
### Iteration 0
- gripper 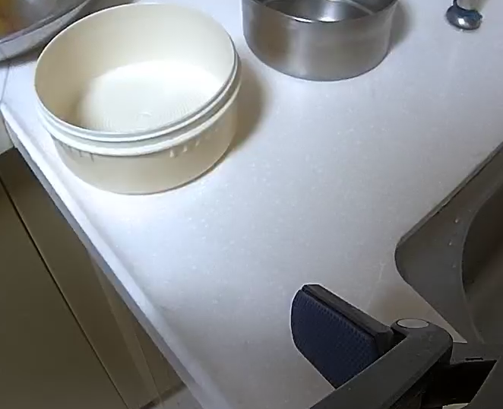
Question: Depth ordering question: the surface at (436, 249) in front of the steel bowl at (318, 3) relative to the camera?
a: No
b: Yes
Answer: b


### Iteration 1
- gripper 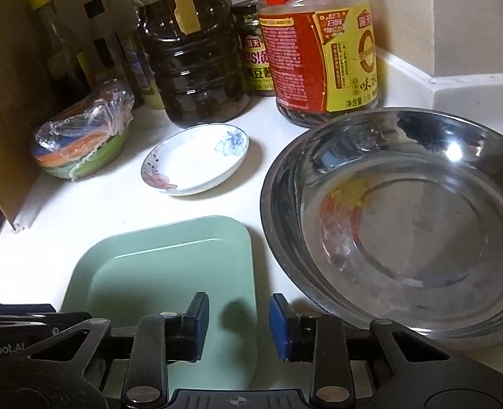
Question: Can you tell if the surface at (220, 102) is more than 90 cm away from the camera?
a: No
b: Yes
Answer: a

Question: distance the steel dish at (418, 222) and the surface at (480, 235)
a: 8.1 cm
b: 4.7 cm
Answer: b

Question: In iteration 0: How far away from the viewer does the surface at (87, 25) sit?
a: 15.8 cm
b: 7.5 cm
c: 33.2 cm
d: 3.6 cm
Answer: c

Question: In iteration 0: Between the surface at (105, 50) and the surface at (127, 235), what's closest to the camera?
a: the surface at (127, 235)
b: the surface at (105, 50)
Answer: a


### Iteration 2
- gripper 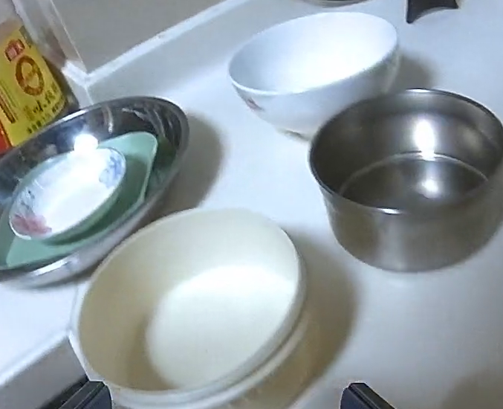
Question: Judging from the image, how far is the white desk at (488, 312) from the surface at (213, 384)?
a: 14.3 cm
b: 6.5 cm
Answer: a

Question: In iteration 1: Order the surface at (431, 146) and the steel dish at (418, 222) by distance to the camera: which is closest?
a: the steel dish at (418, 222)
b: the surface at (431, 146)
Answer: a

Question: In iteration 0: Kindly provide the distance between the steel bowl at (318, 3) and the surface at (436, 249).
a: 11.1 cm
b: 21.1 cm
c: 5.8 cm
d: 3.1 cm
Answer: b

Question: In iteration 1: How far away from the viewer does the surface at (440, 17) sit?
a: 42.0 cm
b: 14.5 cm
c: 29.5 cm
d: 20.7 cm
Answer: d

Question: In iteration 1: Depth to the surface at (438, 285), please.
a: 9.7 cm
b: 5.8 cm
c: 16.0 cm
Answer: c

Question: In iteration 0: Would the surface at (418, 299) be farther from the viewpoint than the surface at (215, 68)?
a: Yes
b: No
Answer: b

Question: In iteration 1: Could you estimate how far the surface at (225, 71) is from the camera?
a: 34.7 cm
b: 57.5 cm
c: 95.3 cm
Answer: a

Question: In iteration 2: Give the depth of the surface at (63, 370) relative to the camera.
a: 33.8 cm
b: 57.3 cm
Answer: a

